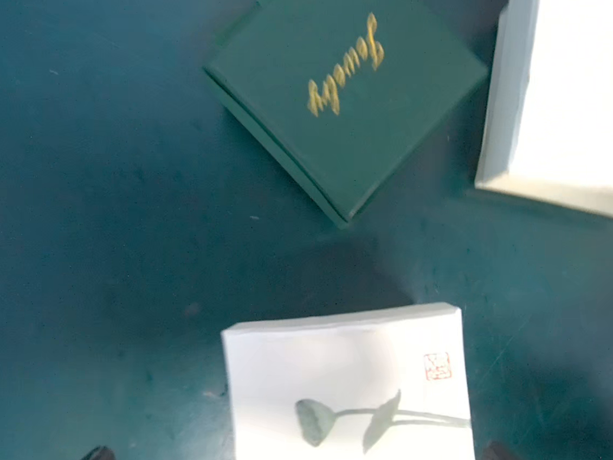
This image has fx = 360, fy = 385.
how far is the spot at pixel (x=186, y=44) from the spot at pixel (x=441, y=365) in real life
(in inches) 6.9
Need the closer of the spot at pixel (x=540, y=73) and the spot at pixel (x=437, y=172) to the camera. spot at pixel (x=540, y=73)
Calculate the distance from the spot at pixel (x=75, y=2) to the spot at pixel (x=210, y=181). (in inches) 4.2
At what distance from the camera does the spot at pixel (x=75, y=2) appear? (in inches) 7.0
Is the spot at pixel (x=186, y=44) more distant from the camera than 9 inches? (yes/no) No.
